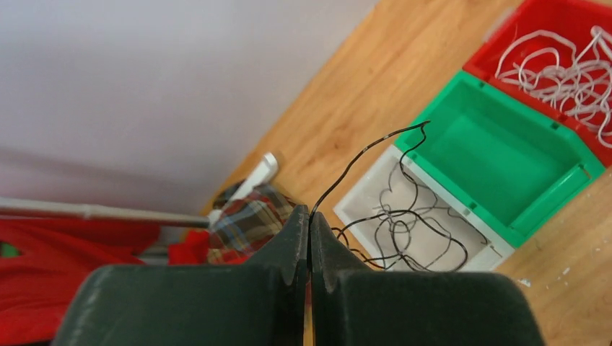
**If a spotlight crossed the photo starting at the left edge, would it light the green rectangular bin near (509, 160) before or after lighting the centre?**
after

**Gust hitting the red rectangular bin near (566, 17) on its outward-facing side: would it move left or right in the photo?**
left

**Taking x to grow rightward, would the offset dx = x_object - x_centre for the green rectangular bin near (509, 160) be positive or negative?**
positive

